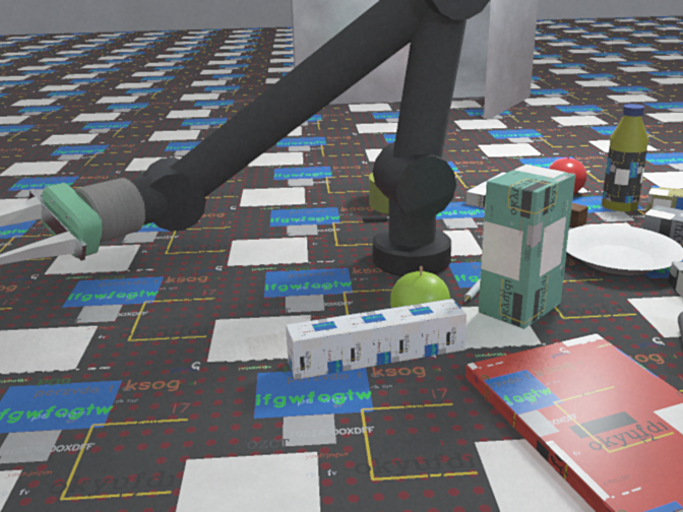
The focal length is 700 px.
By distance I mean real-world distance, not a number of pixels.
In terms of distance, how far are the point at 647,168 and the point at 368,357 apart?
2.899 ft

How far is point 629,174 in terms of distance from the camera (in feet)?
3.59

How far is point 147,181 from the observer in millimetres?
928

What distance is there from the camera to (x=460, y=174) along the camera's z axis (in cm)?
132.6

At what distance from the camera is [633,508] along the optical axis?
0.51 metres

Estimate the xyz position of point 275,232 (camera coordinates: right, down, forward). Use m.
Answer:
(-0.101, -0.037, 1.070)

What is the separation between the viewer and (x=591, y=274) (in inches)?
35.64

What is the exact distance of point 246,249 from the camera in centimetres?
100.9

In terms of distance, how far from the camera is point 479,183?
1.27 m

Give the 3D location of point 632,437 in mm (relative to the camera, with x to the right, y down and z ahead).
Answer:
(243, 151, 580)

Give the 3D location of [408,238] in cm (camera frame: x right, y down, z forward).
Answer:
(8.7, -2.3, 91.1)

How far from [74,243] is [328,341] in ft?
1.15

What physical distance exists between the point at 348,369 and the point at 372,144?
2.994 ft

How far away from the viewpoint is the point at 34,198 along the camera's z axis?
0.86 m

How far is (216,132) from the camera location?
92.0cm

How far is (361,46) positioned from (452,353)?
1.248 feet
